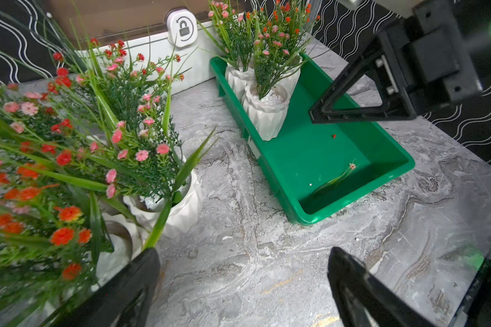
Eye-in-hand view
Query: Along the gripper's axis, how far is the orange-flowered potted gypsophila at pixel (45,241) ahead of the jaws? Give it in centimeters.
Result: 1.9 centimeters.
Query: Estimate how far the orange-flowered potted gypsophila at pixel (45,241) sits to the left or right of the gripper tips. Give it in centimeters.
Result: Left 12.5 centimeters.
